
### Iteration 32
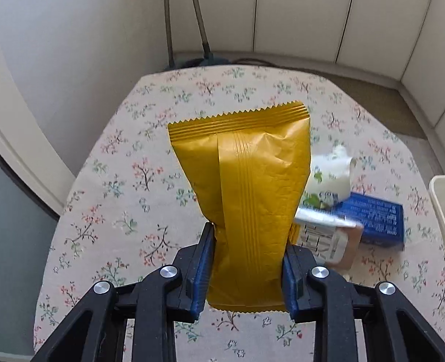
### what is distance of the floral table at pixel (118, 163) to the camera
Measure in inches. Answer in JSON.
{"value_in": 13.2}


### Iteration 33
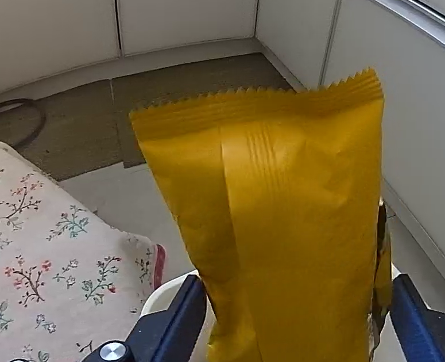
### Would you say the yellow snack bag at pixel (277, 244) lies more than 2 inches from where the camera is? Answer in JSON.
{"value": true}

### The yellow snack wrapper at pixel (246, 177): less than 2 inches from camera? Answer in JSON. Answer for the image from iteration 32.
{"value": false}

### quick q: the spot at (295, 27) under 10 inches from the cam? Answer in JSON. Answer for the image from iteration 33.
{"value": false}


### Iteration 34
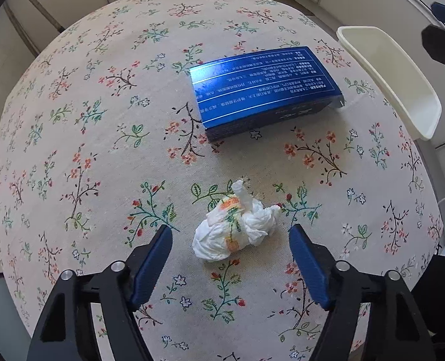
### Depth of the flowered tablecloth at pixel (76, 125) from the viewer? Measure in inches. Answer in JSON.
{"value_in": 6.1}

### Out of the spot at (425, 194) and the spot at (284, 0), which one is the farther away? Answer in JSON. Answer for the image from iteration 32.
{"value": "spot at (284, 0)"}

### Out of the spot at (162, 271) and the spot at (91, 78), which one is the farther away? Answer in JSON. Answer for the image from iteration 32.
{"value": "spot at (91, 78)"}

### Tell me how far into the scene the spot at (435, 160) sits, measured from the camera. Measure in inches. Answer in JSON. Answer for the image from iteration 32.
{"value_in": 24.8}

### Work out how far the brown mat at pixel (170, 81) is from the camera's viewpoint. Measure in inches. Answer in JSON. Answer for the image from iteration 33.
{"value_in": 38.6}

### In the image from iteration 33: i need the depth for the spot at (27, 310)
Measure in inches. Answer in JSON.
{"value_in": 10.5}

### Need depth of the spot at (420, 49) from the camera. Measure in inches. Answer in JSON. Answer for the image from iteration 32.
{"value_in": 23.5}

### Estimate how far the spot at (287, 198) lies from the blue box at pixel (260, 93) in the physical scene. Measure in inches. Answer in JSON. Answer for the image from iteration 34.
{"value_in": 3.1}

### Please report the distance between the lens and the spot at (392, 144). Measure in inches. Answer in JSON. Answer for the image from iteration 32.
{"value_in": 13.5}

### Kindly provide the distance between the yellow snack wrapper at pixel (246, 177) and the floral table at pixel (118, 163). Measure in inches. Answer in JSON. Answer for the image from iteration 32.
{"value_in": 11.9}

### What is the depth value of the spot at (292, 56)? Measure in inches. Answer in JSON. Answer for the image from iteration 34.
{"value_in": 4.8}

